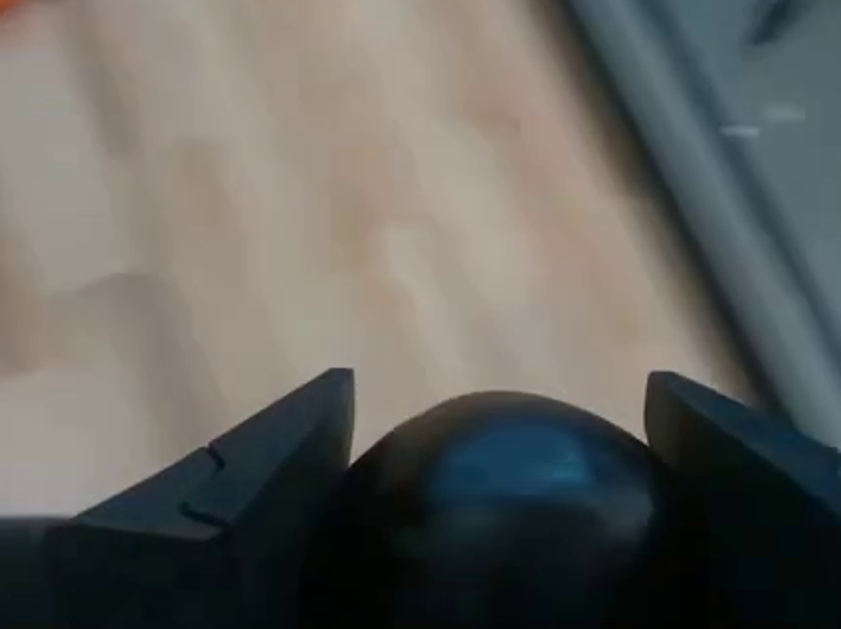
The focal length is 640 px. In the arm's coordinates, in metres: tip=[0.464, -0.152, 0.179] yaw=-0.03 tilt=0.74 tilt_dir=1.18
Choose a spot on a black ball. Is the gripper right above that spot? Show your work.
Black ball: pixel (501, 489)
Going straight down, the gripper lands at: (347, 455)
Gap right in the picture ≈ -0.014 m, after correcting for the viewing angle (in raw pixels, the point is right of the landing spot)
Gap up in the picture ≈ -0.016 m
Picture right, in the arm's axes = (cos(yaw), sin(yaw)) = (cos(-0.03), sin(-0.03)) = (1.000, -0.030)
Picture up, in the arm's axes = (-sin(yaw), cos(yaw)) = (0.030, 1.000)
Move = gap right × picture right + gap up × picture up = -0.014 × (1.000, -0.030) + (-0.016) × (0.030, 1.000) = (-0.014, -0.016) m
New position = tip + move = (0.464, -0.152) + (-0.014, -0.016) = (0.450, -0.168) m
Distance to move = √((-0.014)² + (-0.016)²) = 0.021 m
Lined up (within 0.02 m)? 0.021 ≥ 0.02, so no
